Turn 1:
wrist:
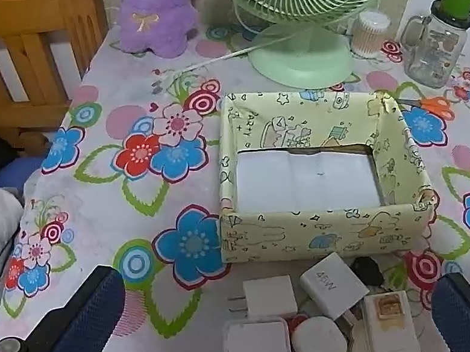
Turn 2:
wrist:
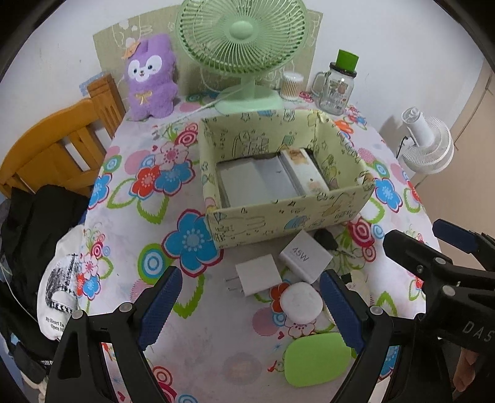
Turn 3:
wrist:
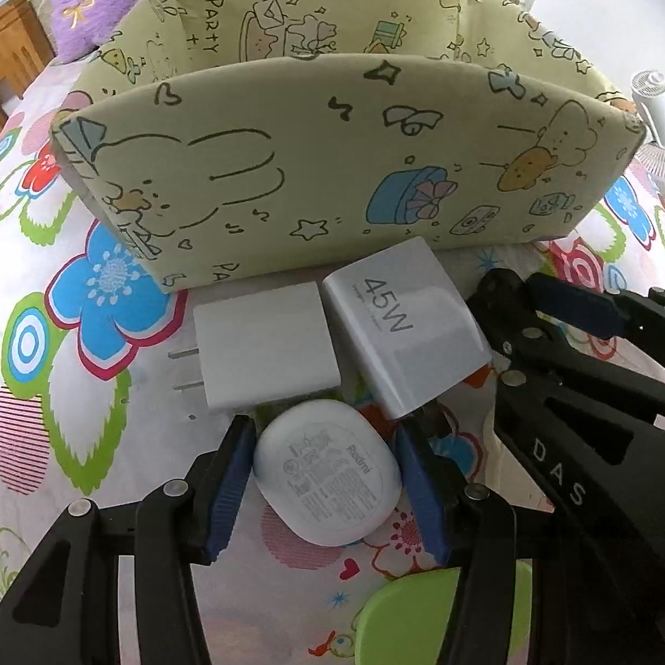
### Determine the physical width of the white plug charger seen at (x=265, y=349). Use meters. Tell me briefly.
It's about 0.045 m across.

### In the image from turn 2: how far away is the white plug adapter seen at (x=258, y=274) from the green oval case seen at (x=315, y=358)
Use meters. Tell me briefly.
About 0.136 m apart.

